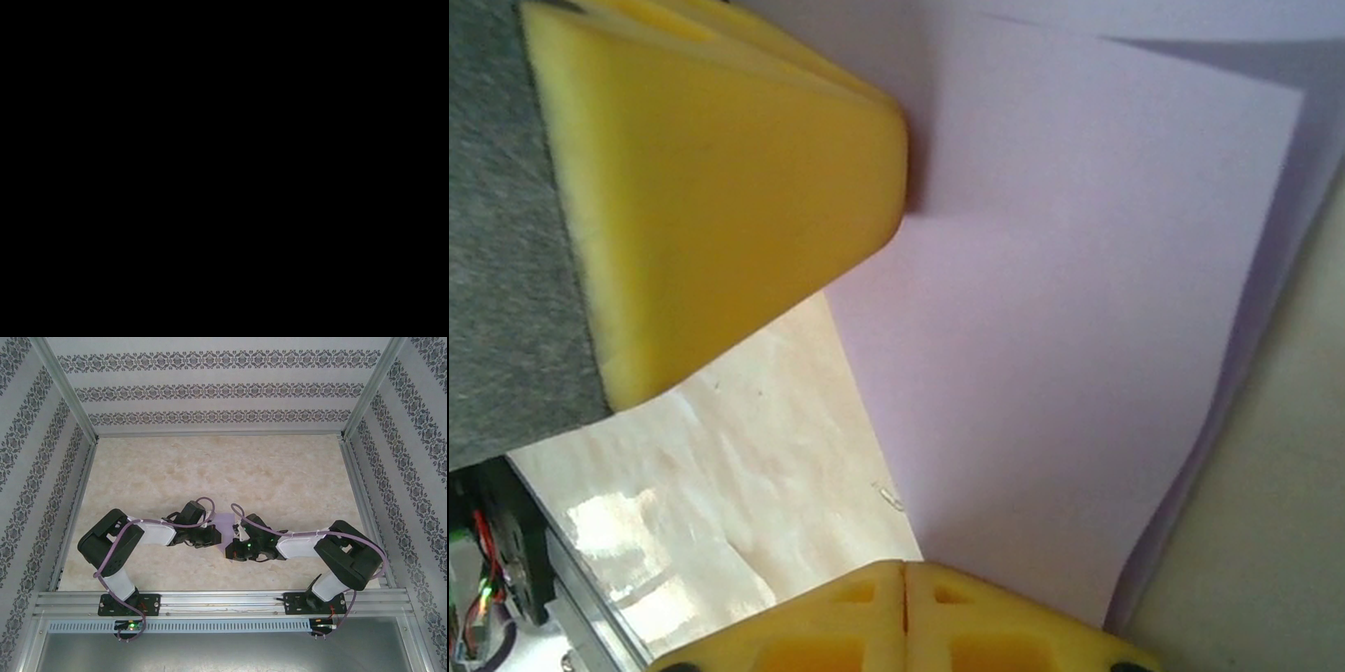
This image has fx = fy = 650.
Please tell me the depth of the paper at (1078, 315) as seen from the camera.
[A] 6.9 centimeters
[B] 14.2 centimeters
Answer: A
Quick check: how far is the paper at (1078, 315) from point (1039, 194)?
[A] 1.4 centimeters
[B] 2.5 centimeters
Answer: A
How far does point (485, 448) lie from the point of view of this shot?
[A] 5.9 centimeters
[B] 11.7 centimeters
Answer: A
